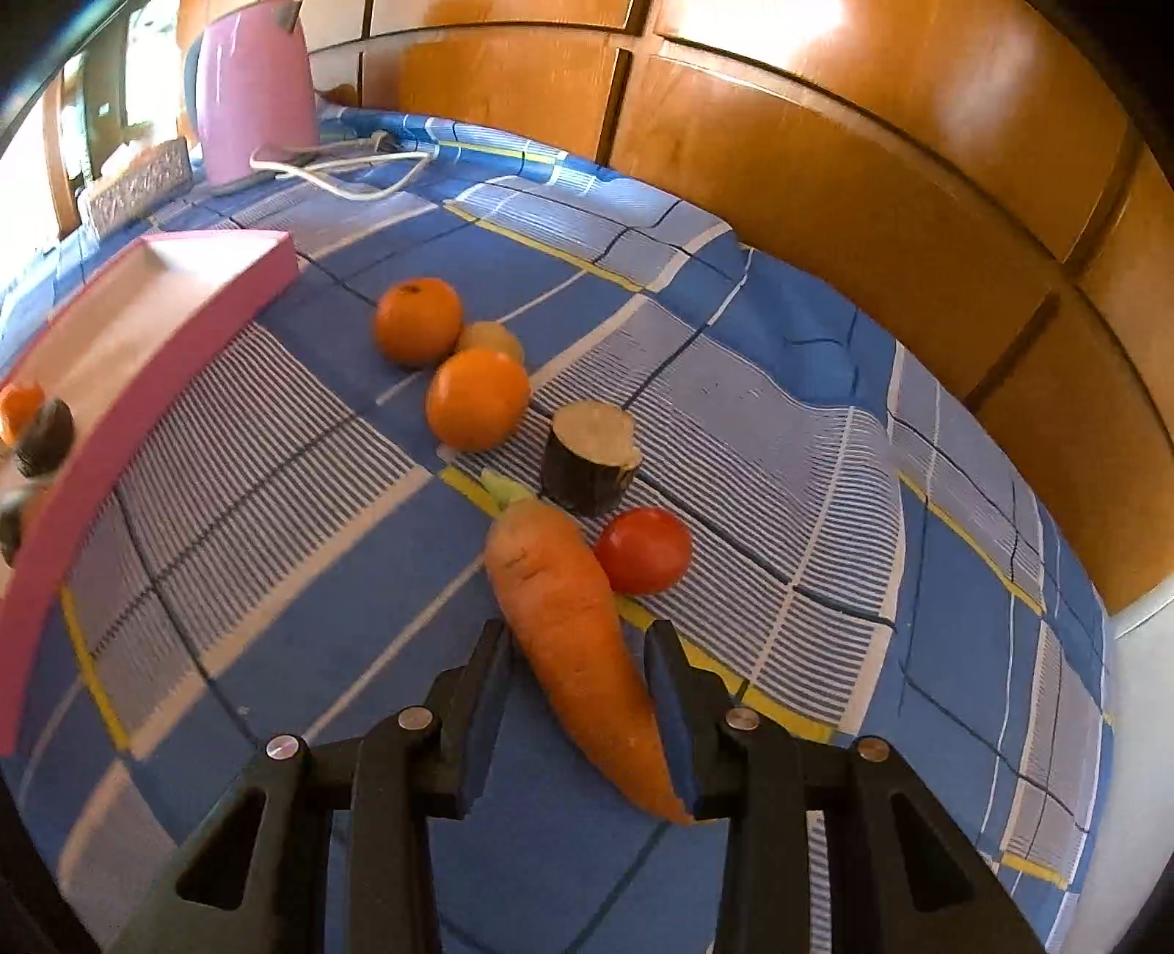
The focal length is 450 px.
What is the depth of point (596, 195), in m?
0.296
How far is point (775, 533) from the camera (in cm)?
16.4
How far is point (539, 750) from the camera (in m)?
0.111
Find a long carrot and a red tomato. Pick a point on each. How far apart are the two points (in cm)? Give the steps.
Long carrot: at (552, 588), depth ≈ 11.0 cm
Red tomato: at (646, 548), depth ≈ 12.7 cm
Offset in the image plane ≈ 2.7 cm
Depth offset = 12.7 - 11.0 = 1.7 cm
Total distance = √(offset in the image plane² + depth offset²) = √(2.7² + 1.7²) = 3.2 cm
